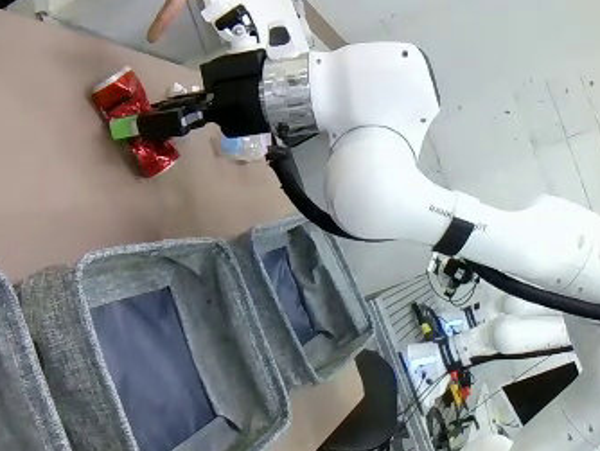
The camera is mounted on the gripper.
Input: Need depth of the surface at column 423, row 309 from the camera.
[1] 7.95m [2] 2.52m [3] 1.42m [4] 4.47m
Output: 2
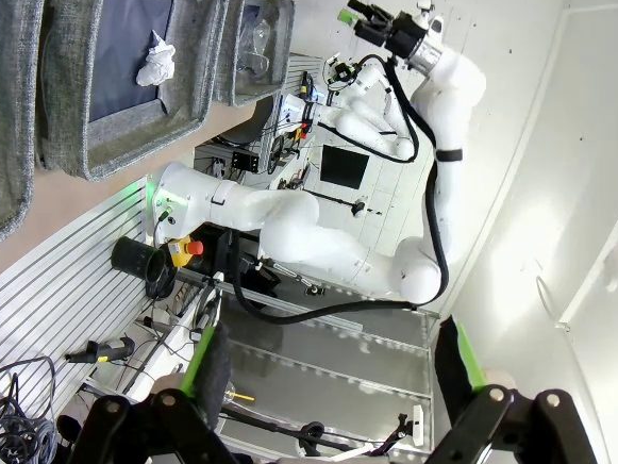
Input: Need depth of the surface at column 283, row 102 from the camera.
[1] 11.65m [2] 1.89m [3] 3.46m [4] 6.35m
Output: 2
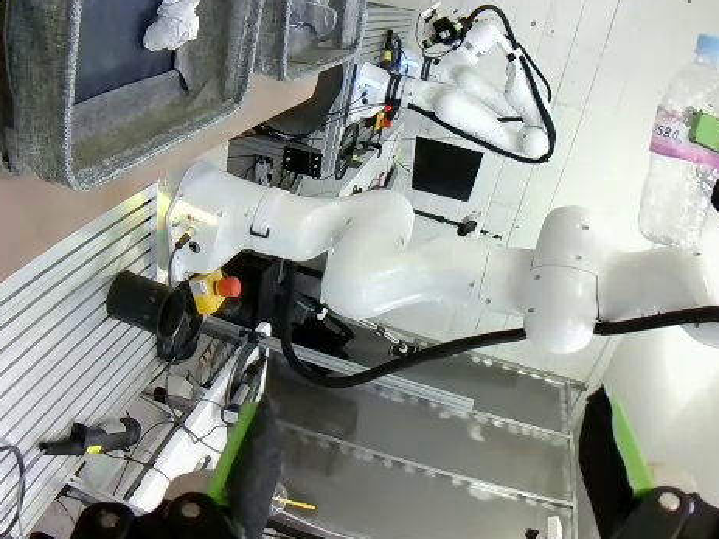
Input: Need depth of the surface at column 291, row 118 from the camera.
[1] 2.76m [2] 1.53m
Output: 2
